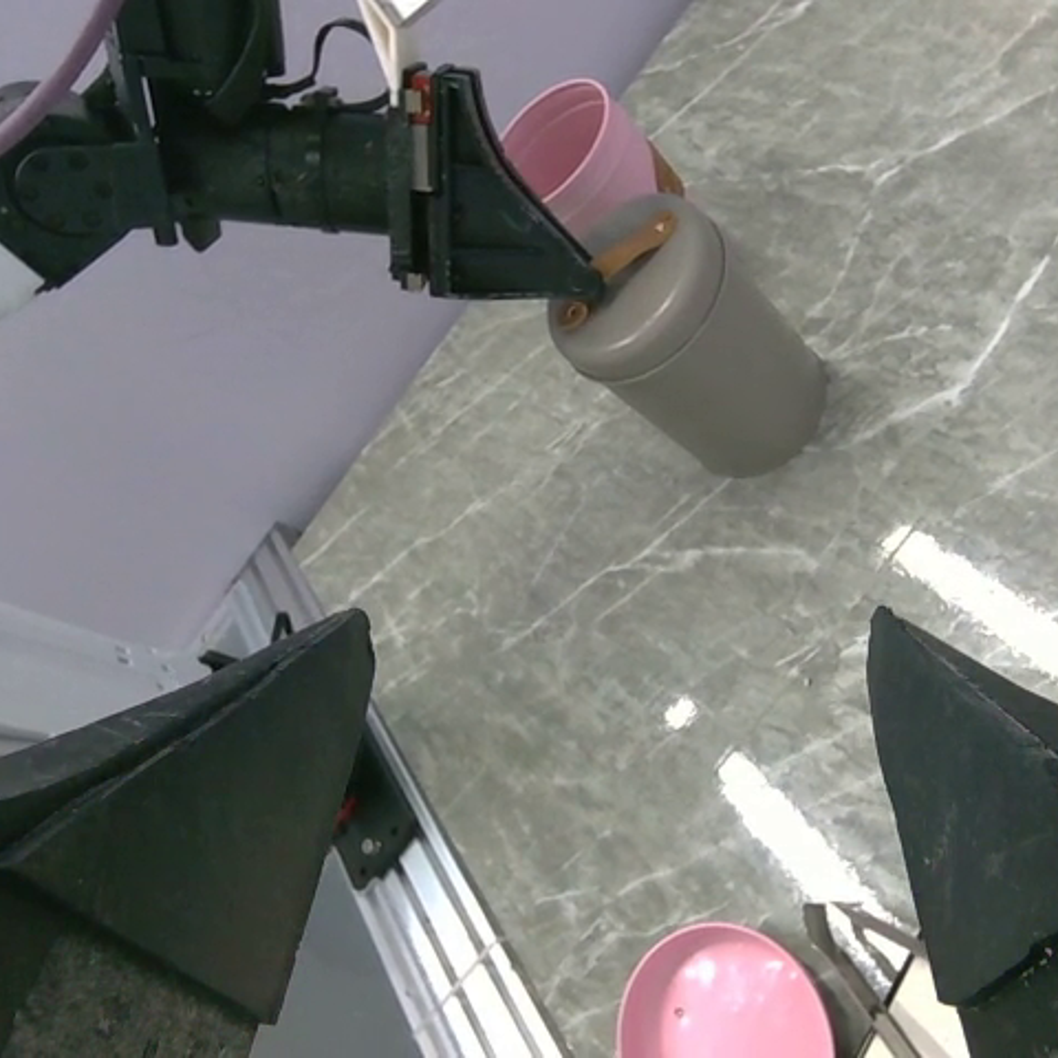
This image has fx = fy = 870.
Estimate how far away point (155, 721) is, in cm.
9.3
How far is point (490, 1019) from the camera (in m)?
0.538
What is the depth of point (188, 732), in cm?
9.2
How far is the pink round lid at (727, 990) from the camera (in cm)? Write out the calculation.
Physical size ~ 9.7 cm
Edges: (627, 990), (814, 990)
Size in pixels = 814 - 627 = 187 px
Depth = focal length * physical size / size in pixels = 870 * 9.7 / 187 = 45.1 cm
